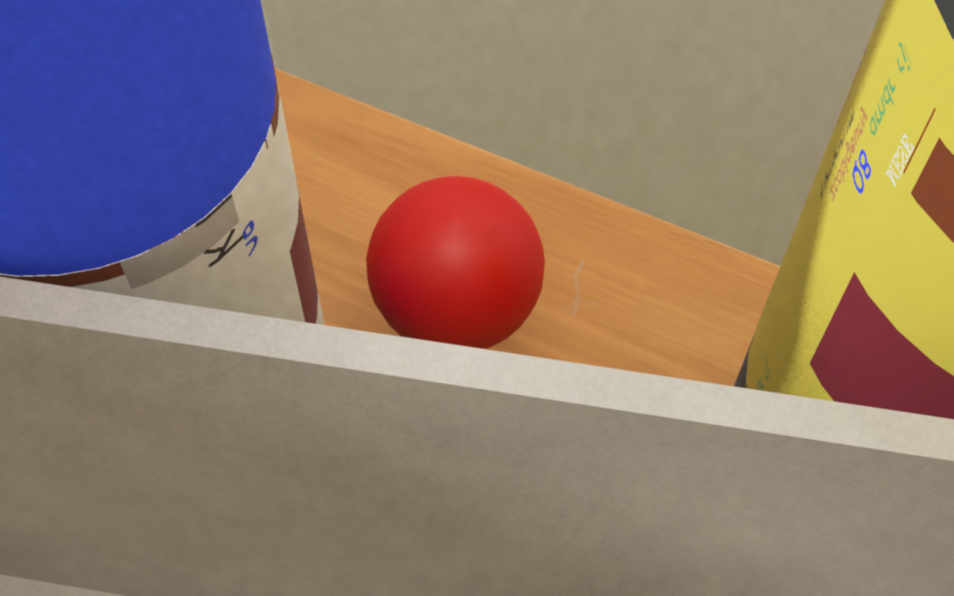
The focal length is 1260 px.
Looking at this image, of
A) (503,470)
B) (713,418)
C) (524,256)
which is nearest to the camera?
(713,418)

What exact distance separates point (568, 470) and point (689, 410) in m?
0.024

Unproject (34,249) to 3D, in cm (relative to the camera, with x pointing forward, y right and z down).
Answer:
(16.1, -5.7, -0.6)

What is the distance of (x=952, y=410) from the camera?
17.7 centimetres

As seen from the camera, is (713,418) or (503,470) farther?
(503,470)

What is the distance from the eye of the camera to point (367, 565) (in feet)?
0.709

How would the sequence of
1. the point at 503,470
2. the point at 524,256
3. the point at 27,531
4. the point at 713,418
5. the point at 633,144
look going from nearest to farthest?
the point at 713,418 → the point at 503,470 → the point at 27,531 → the point at 524,256 → the point at 633,144

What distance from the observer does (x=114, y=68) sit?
145 mm

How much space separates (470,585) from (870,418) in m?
0.089

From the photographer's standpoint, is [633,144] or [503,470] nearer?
[503,470]

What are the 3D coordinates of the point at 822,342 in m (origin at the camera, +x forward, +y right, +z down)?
(0.197, 0.054, 0.007)

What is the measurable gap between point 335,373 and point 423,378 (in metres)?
0.011

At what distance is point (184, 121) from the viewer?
15.6cm

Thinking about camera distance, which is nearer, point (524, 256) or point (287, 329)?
point (287, 329)

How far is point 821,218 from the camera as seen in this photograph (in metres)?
0.191

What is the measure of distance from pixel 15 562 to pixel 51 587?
0.011 meters

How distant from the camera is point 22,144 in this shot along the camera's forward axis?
14.5 centimetres

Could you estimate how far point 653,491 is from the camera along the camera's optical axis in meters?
0.170

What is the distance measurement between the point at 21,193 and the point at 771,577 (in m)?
0.119

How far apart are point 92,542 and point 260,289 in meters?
0.069

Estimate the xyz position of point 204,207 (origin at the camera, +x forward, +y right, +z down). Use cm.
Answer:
(17.0, -3.7, -1.2)

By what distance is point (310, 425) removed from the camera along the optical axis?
17.0 cm

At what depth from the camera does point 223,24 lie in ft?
0.510
